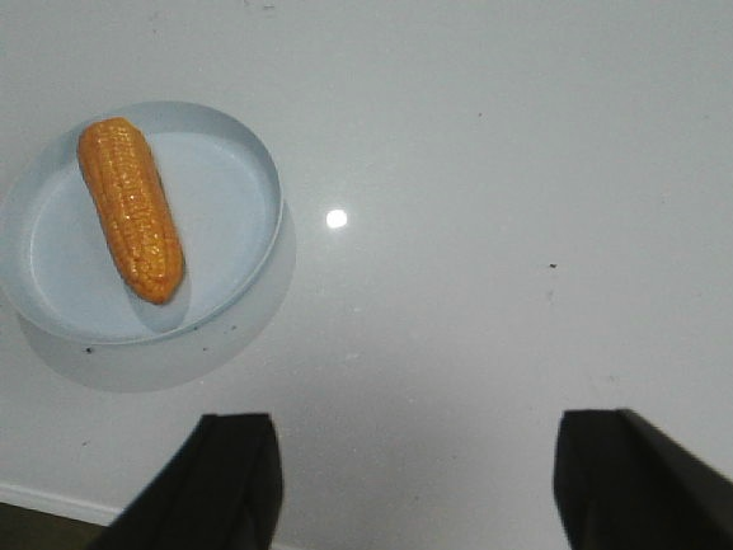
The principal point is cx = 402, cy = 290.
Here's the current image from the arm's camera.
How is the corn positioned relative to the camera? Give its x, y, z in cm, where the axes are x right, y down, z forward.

-17.9, -7.9, 39.6

